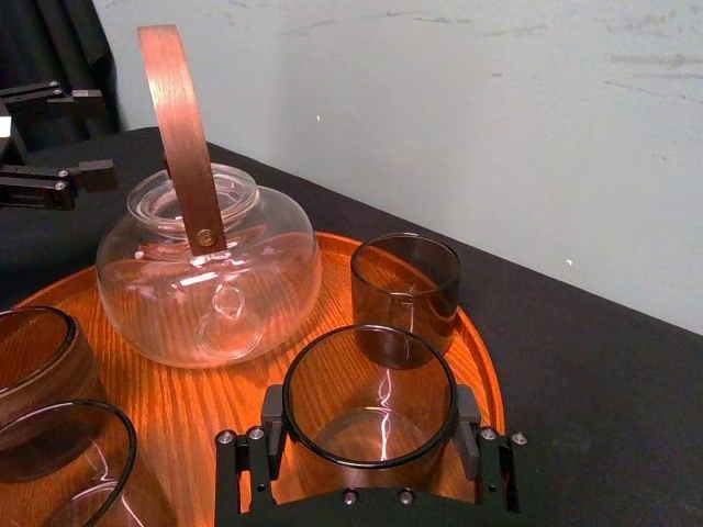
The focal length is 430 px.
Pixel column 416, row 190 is 3 cm above the table.
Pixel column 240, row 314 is 5 cm above the table.
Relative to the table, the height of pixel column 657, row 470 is 0 cm.
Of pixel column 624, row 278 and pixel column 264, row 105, pixel column 624, row 278 is lower.
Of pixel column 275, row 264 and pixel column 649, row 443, pixel column 275, row 264 is higher.
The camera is 20 cm above the table.
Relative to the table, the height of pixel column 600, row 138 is 11 cm.
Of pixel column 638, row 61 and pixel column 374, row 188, pixel column 374, row 188 is lower.
